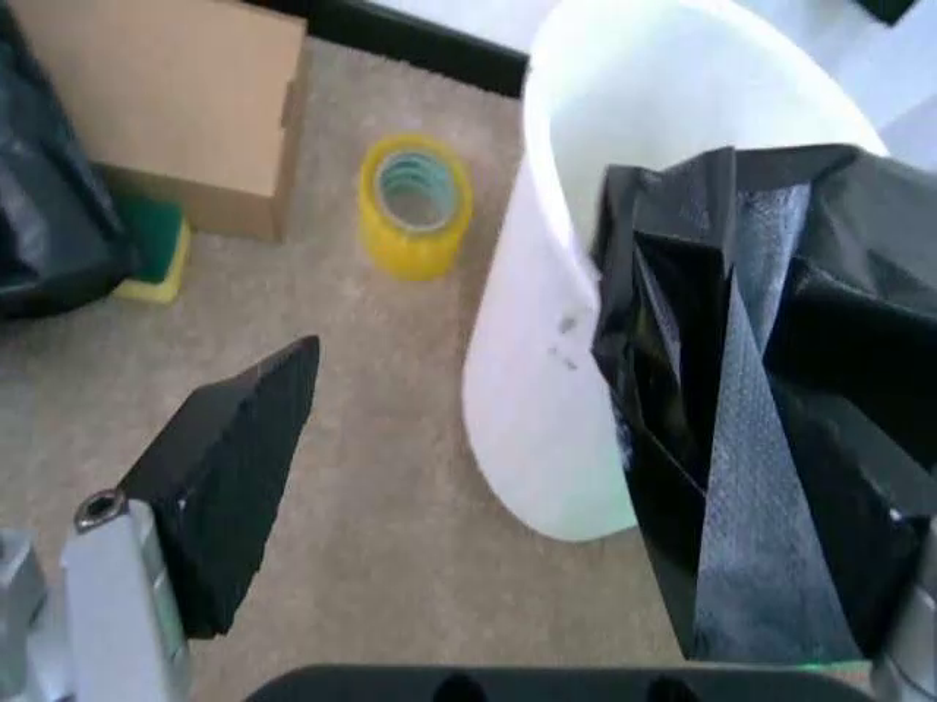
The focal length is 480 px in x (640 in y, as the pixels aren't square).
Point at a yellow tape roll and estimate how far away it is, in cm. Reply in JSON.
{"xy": [415, 252], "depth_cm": 48.8}
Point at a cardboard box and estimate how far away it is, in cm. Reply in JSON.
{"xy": [183, 91], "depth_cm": 45.3}
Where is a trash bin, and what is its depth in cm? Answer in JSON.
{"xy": [649, 84], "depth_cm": 35.3}
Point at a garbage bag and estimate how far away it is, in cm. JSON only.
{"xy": [66, 249], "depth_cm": 33.9}
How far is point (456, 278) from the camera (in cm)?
53.1
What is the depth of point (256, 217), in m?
0.46
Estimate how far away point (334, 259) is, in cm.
50.1
